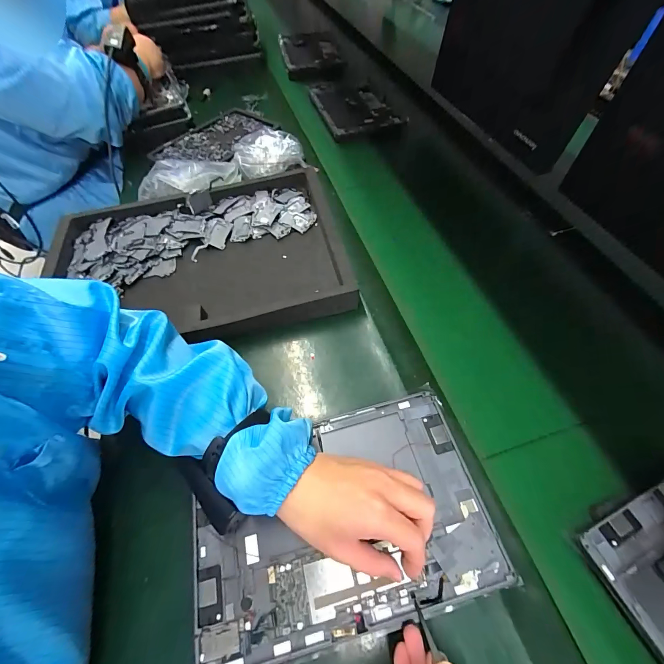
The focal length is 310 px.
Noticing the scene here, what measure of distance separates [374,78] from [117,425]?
3.362 feet

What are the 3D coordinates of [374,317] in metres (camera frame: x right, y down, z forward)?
(0.058, -0.020, 0.426)

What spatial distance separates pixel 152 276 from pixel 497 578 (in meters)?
0.53

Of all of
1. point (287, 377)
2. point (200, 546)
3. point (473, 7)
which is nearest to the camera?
point (200, 546)

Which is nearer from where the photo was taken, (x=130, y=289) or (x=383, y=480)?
(x=383, y=480)

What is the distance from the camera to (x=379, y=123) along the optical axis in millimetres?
710

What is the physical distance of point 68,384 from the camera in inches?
9.63

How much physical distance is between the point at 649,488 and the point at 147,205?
2.456 feet

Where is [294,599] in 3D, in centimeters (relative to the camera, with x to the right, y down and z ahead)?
(-3.0, 21.6, 25.3)

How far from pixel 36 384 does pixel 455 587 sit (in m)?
0.35

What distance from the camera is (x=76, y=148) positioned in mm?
675

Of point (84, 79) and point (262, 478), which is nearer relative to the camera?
point (262, 478)

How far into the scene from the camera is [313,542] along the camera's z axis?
23.7cm

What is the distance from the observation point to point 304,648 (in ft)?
0.78

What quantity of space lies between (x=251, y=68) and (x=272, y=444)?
102.6 cm

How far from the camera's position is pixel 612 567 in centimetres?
27.2

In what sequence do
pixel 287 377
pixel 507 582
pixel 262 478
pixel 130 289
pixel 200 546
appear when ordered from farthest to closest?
pixel 130 289 → pixel 287 377 → pixel 200 546 → pixel 507 582 → pixel 262 478

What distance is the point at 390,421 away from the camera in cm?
32.6

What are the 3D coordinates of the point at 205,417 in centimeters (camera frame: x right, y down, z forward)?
(-10.4, 7.0, 25.7)

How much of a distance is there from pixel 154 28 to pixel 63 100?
472mm

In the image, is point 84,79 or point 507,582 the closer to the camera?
point 507,582

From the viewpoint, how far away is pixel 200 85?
2.663 ft

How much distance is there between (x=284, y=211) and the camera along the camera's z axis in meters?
0.51
